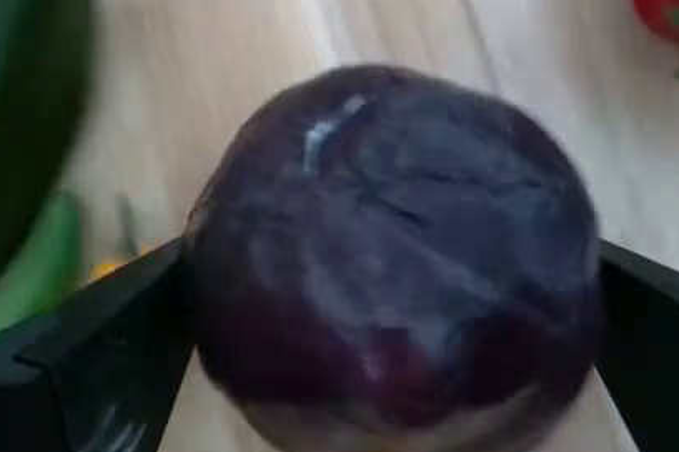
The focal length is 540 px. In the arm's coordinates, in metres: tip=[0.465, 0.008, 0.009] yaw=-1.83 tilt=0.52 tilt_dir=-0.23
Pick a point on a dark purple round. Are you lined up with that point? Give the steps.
Dark purple round: at (396, 265)
Spot straight below the gripper: (386, 259)
Gap right in the image ≈ -0.001 m
Gap up in the image ≈ 0.000 m
Image right, in the arm's axes = (cos(yaw), sin(yaw)) = (cos(-1.83), sin(-1.83)) = (-0.256, -0.967)
Image up, in the arm's axes = (-sin(yaw), cos(yaw)) = (0.967, -0.256)
Move = gap right · image right + gap up · image up = -0.001 · (-0.256, -0.967) + 0.000 · (0.967, -0.256) = (0.000, 0.001) m
Goal = tip + move = (0.465, 0.008) + (0.000, 0.001) = (0.465, 0.009) m
Length of the move = √(0.000² + 0.001²) = 0.001 m
Lined up (within 0.02 m)? 0.001 < 0.02, so yes
